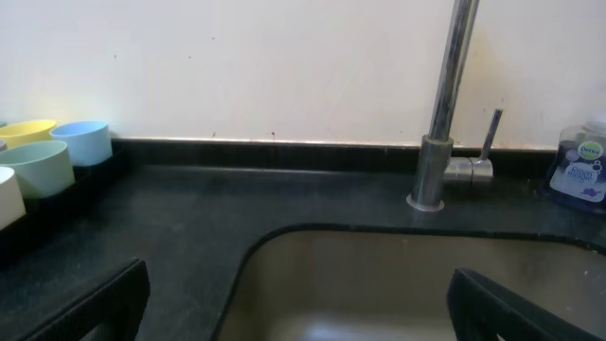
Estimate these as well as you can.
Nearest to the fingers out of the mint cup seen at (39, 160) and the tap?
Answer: tap
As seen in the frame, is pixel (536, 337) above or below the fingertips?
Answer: below
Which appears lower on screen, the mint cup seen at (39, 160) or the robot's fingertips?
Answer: the robot's fingertips
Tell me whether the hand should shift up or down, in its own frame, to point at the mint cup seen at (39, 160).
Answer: down
